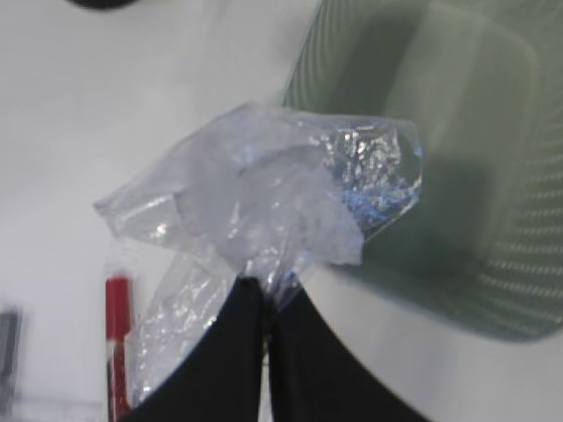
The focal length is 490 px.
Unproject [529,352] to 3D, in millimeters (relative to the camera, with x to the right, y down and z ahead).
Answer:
(141, 80, 293)

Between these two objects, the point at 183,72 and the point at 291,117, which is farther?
the point at 183,72

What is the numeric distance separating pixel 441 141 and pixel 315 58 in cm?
11.0

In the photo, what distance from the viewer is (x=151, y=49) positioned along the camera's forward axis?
0.31 metres

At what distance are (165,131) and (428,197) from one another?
0.549ft

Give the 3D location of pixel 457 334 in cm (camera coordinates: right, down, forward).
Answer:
(10.1, 7.1, 29.3)

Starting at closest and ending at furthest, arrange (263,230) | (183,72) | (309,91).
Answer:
(263,230)
(309,91)
(183,72)

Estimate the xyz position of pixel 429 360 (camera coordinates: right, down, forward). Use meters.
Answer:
(0.084, 0.085, 0.291)

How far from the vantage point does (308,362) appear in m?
0.08

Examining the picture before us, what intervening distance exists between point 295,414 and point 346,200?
0.07m

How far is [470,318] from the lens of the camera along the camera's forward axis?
233mm

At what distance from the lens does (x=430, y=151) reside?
0.999ft

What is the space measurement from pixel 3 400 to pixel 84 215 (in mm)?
109

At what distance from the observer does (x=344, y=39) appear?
0.29 meters

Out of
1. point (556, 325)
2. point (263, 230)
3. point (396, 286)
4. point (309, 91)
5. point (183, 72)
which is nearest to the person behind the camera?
point (263, 230)

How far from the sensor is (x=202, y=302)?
0.466 feet

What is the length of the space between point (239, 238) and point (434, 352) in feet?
0.67

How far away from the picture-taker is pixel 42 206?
0.980 feet

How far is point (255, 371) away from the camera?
0.09 m

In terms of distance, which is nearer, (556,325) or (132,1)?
(556,325)

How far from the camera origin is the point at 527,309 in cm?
23.2
